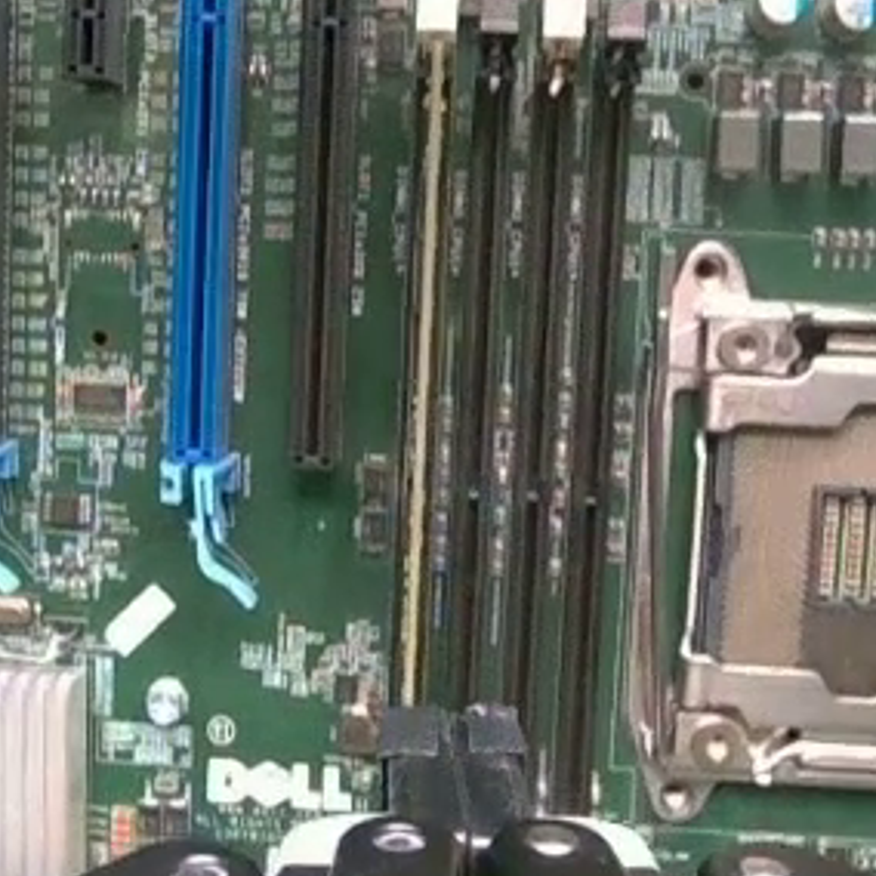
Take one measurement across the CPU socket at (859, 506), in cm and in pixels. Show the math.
True size ≈ 8.4 cm
Endpoints: (845, 787), (870, 309)
Size in the image = √((870 − 845)² + (787 − 309)²) = 479 px
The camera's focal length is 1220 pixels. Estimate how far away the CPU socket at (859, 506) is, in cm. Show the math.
Depth = focal length × true size / size in the image = 1220 × 8.4 / 479 = 21.4 cm
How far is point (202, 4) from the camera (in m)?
0.206
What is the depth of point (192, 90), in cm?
20.6
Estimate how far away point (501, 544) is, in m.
0.214
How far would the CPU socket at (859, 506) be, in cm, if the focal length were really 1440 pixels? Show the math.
Depth = focal length × true size / size in the image = 1440 × 8.4 / 479 = 25.3 cm
